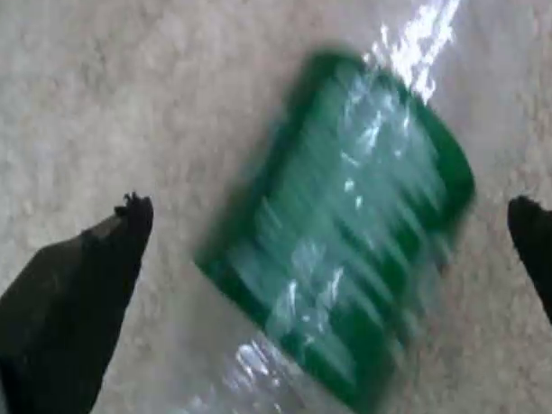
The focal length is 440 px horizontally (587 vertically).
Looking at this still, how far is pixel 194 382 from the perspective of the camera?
0.158 meters

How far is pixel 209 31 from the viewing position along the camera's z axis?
0.586 feet

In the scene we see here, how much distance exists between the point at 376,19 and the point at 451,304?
0.085 m

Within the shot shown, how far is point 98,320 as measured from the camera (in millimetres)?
94

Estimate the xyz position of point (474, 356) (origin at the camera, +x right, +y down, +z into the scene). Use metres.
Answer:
(0.068, 0.038, 0.146)

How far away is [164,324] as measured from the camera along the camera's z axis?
163 millimetres

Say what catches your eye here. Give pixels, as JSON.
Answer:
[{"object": "clear bottle", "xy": [342, 224]}]

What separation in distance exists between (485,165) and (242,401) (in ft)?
0.353

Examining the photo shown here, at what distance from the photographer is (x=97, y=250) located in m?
0.096

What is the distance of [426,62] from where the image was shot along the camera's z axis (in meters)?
0.164

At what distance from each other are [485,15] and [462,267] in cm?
7.3

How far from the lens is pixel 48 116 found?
0.183 meters

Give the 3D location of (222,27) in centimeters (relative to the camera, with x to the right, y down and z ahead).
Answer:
(-2.1, -5.4, 17.8)

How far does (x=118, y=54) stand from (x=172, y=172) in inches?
1.79

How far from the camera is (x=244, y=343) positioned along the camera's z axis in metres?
0.158

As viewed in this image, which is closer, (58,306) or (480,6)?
(58,306)
